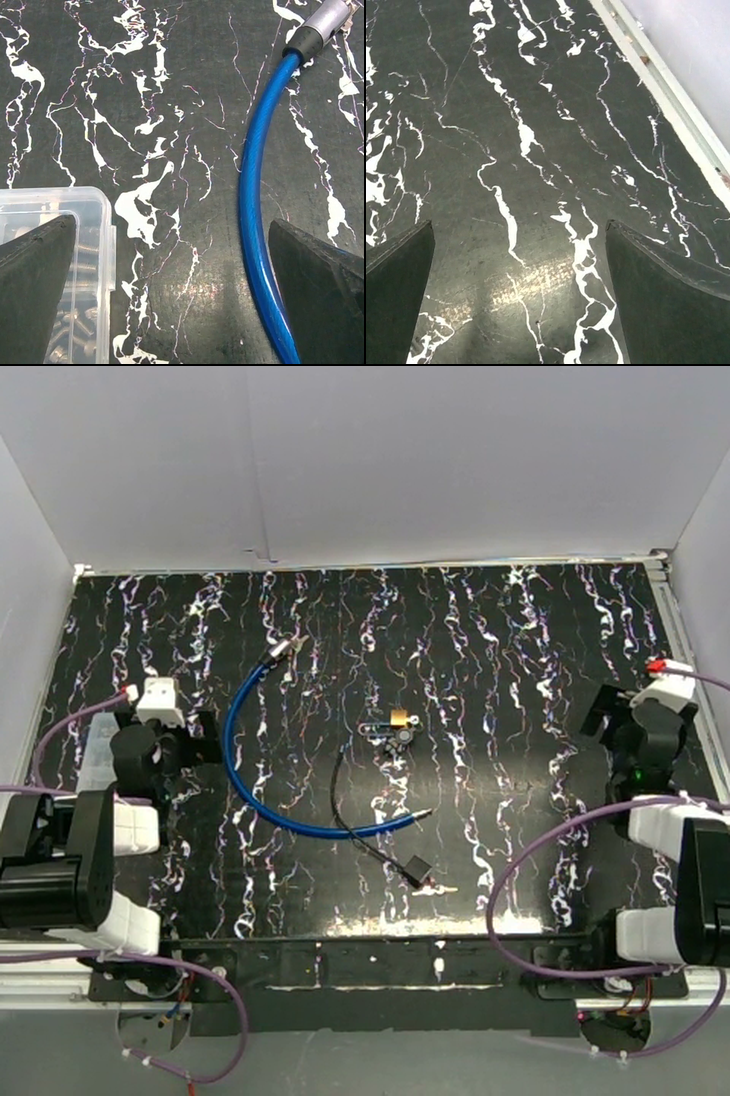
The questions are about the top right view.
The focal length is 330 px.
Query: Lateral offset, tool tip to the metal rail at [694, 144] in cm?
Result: Right by 13.5 cm
